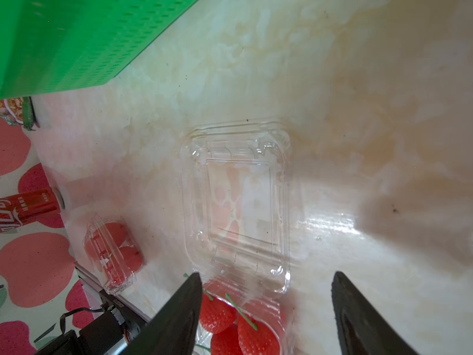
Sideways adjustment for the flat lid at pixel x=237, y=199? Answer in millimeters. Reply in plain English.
Around 22 mm to the left.

